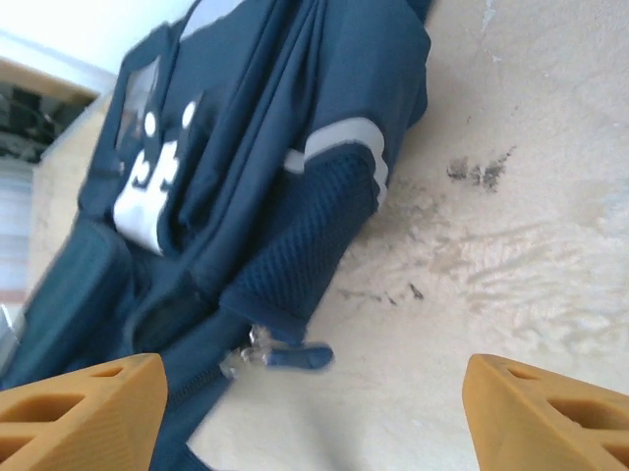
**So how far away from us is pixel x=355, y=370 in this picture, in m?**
about 0.243 m

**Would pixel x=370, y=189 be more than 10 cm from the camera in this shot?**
yep

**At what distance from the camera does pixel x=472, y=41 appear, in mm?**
about 218 mm

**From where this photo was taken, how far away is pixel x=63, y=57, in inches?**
about 20.8 in

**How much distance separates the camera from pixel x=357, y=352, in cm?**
about 24.3 cm

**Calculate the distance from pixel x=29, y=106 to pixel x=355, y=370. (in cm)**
about 276.9 cm

